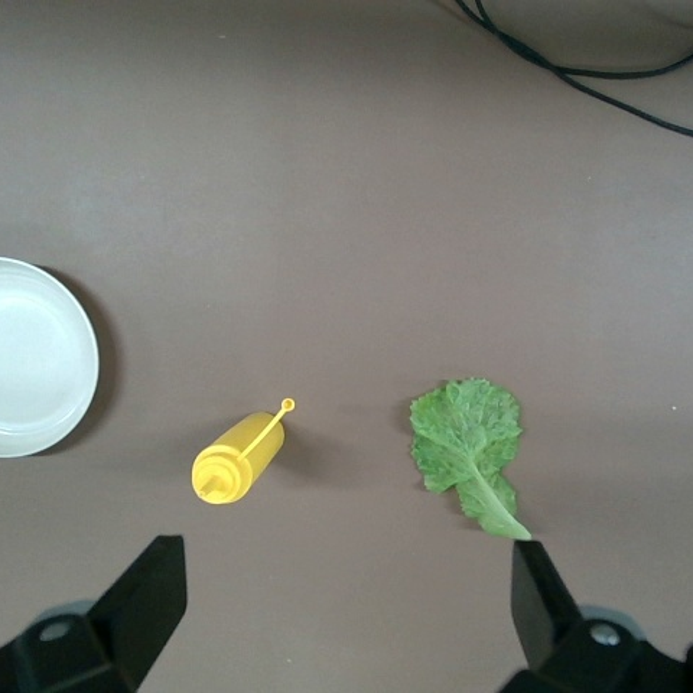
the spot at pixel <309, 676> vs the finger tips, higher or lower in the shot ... lower
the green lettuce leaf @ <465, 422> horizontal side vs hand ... right
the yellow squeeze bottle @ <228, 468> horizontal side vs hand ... left
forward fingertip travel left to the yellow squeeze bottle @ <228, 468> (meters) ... 0.258
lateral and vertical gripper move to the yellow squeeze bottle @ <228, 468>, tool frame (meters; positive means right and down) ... [-0.110, 0.062]
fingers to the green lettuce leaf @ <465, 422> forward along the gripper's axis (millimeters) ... 388
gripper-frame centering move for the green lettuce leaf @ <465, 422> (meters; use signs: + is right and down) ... [0.089, 0.058]
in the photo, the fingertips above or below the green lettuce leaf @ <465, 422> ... below
